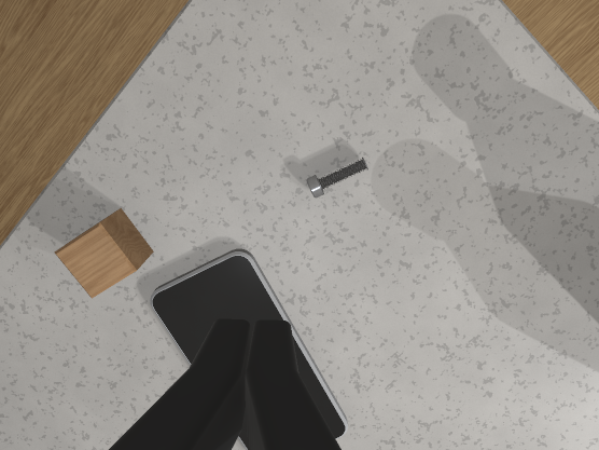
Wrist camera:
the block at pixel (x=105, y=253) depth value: 252 millimeters.
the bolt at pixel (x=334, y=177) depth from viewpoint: 263 millimeters.
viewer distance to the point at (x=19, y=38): 1105 millimeters.
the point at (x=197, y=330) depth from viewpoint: 293 millimeters.
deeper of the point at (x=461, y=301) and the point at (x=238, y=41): The point at (x=461, y=301).
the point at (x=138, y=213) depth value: 280 millimeters.
